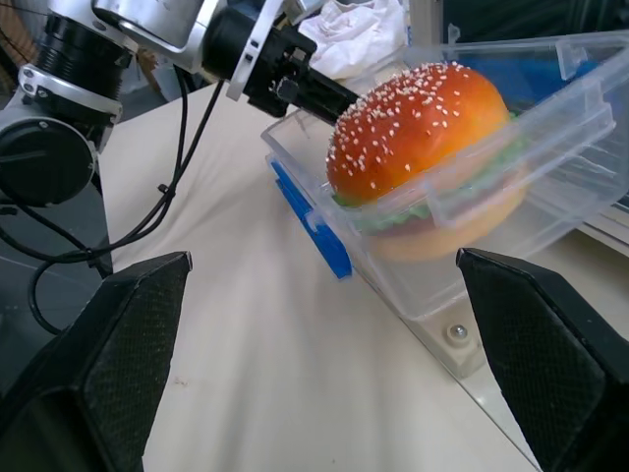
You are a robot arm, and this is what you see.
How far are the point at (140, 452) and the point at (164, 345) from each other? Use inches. 0.8 inches.
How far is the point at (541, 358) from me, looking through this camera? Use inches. 2.7 inches.
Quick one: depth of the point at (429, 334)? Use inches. 8.9 inches.
